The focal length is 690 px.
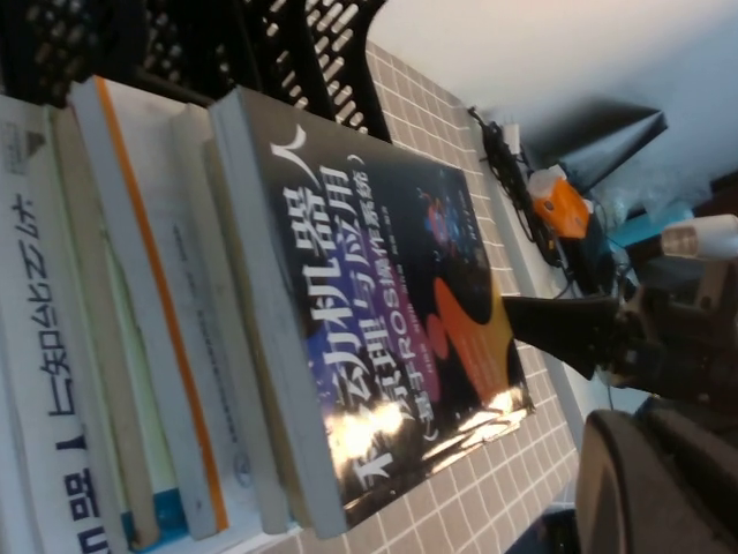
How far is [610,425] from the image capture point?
0.105m

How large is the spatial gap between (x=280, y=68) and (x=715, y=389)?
0.353 m

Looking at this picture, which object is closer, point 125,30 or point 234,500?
point 234,500

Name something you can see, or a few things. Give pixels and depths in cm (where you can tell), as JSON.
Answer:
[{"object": "dark book", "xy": [381, 323]}, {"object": "orange-edged cover", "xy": [156, 299], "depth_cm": 26.4}]

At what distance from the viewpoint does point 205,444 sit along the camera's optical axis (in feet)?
0.860

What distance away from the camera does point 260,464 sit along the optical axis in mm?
275

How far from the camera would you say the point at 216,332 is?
28.1cm

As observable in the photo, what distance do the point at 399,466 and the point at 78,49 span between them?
254 millimetres

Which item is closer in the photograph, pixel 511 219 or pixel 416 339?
pixel 416 339

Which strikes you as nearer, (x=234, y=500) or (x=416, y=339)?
(x=234, y=500)

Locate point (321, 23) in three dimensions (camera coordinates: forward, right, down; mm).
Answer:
(516, -32, -194)

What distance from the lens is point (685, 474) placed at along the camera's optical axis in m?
0.089

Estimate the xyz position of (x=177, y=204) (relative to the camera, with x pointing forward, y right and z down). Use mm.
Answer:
(287, -77, -33)

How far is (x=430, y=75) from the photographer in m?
0.983

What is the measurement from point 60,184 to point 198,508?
0.140 m

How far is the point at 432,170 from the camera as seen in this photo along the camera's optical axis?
17.64 inches

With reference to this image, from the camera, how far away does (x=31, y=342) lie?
270mm

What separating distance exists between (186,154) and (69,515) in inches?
5.90
